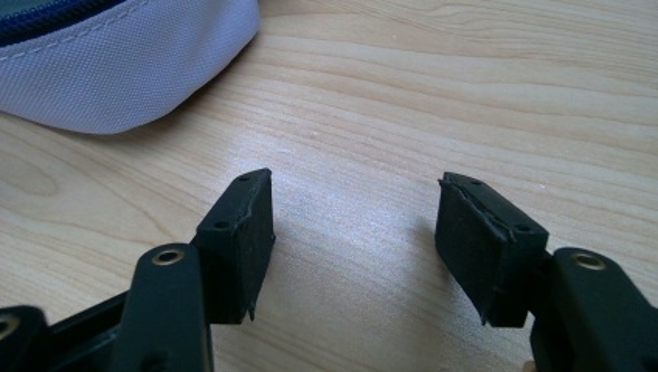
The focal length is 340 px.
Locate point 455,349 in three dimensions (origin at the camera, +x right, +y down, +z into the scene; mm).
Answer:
(36, 45, 93)

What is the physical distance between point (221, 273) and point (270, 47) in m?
0.117

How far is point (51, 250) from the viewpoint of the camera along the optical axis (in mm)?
106

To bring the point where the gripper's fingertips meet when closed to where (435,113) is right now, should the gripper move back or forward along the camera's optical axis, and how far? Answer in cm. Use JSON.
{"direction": "forward", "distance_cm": 2.1}

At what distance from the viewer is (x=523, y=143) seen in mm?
127

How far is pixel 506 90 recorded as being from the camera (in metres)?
0.140

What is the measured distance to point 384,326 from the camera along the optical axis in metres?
0.096

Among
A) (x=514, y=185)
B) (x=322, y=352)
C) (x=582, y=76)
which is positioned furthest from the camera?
(x=582, y=76)

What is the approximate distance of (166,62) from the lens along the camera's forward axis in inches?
4.34

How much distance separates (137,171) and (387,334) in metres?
0.101

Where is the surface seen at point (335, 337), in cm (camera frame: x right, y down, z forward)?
(0.2, 4.2, 9.5)

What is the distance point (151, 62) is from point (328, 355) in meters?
0.104

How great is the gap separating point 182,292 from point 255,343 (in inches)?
1.83

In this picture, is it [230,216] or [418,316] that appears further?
[418,316]

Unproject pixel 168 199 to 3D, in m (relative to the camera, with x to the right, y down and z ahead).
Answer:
(-0.054, 0.004, 0.115)

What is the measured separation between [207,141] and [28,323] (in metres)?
0.085

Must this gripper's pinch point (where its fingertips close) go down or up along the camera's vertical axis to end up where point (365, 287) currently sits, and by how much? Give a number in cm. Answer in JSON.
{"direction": "down", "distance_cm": 2.2}

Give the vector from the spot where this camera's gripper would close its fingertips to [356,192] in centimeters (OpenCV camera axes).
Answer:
(0.1, -0.6, 0.4)

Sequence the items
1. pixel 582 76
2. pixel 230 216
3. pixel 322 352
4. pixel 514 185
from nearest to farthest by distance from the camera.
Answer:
1. pixel 230 216
2. pixel 322 352
3. pixel 514 185
4. pixel 582 76

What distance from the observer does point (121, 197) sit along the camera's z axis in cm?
11.5

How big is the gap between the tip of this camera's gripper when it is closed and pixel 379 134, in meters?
0.034

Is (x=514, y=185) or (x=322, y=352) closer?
(x=322, y=352)

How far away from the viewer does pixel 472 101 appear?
0.449 feet

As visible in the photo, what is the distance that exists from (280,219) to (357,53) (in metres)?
0.086

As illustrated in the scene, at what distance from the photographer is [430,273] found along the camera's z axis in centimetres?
10.3

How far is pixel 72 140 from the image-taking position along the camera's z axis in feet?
0.414

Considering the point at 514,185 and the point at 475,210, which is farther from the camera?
the point at 514,185
